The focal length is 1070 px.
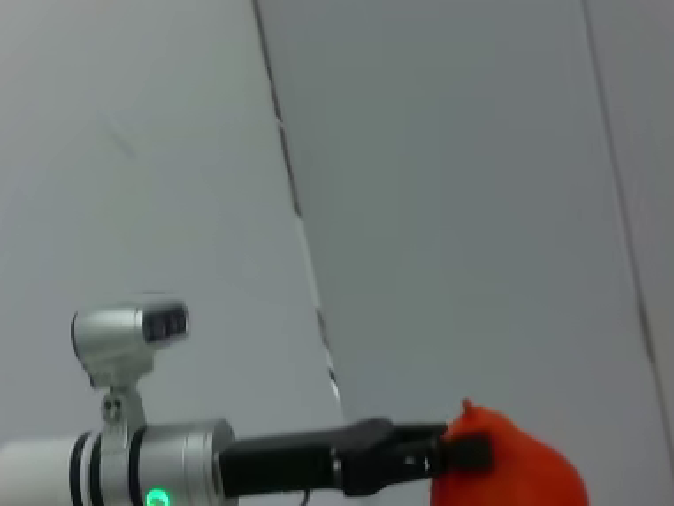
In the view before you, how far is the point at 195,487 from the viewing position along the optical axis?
2.030 ft

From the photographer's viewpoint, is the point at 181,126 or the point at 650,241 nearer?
the point at 650,241

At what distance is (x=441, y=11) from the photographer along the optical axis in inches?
33.87

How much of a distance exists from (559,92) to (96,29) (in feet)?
1.455

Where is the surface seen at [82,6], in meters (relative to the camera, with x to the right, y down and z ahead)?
(-0.233, -0.226, 0.980)

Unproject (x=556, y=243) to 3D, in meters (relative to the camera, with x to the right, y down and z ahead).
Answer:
(0.164, -0.007, 0.810)

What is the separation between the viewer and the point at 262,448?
62.0 cm

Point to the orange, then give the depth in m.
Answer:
(512, 501), 0.586 m

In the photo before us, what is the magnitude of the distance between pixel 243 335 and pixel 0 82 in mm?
327

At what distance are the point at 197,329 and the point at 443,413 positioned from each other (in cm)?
24.7

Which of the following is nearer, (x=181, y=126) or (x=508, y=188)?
(x=508, y=188)

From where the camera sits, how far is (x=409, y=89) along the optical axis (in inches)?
35.82

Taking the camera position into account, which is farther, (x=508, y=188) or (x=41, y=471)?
(x=508, y=188)

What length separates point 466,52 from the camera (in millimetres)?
847

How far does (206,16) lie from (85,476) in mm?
551

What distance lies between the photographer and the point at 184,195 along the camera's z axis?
102.0cm

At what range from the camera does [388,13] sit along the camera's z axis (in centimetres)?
91.4

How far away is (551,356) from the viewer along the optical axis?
83.9 cm
